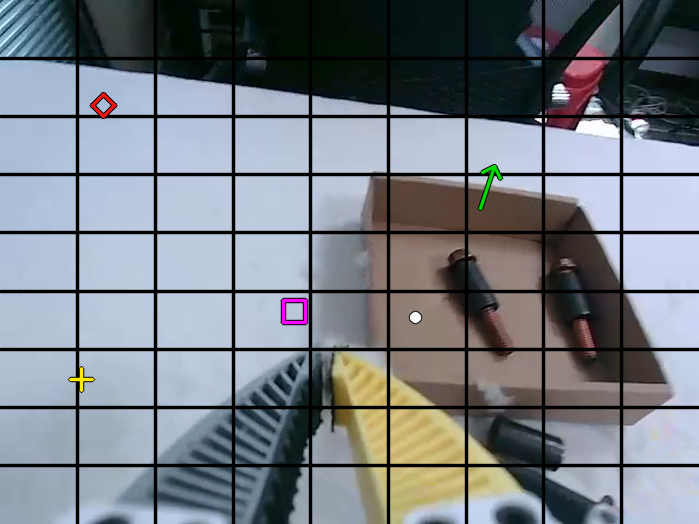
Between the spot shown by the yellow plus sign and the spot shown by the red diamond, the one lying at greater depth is the spot shown by the red diamond.
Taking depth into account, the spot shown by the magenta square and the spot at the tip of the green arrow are 244 mm apart.
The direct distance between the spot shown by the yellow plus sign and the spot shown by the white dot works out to 187 mm.
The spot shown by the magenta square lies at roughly 298 mm from the camera.
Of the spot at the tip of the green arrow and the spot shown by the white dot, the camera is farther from the spot at the tip of the green arrow.
